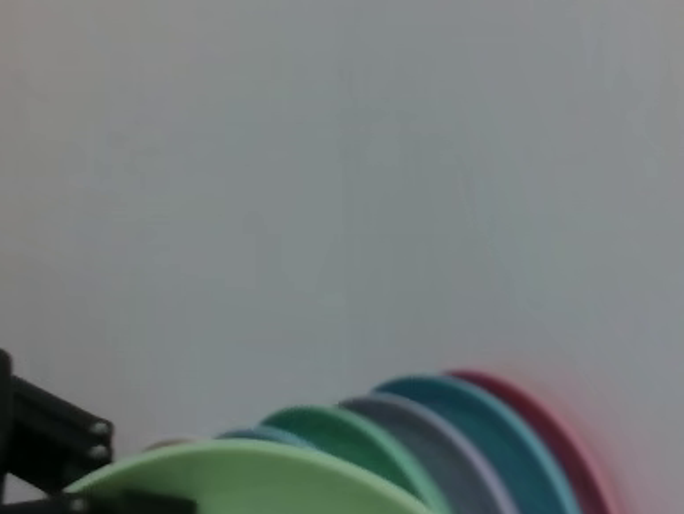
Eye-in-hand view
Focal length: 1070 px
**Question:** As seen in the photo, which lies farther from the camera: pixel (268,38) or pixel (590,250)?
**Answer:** Pixel (268,38)

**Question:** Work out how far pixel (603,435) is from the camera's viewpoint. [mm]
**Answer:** Approximately 504 millimetres

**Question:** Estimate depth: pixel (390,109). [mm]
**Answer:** Approximately 564 millimetres

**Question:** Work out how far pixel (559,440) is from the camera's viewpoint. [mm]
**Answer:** Approximately 507 millimetres

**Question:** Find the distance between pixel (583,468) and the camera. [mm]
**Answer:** Approximately 501 millimetres

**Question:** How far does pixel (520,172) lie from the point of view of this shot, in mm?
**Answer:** Approximately 515 millimetres

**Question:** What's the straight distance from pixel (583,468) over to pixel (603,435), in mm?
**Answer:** Approximately 18 millimetres

